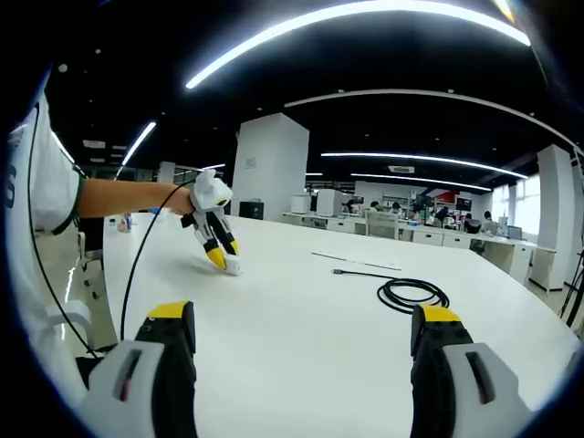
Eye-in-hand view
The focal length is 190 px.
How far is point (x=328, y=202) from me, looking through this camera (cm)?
274.5
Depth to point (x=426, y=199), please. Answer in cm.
480.7
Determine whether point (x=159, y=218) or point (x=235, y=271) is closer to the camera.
point (x=235, y=271)
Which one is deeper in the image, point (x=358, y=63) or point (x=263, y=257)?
point (x=358, y=63)
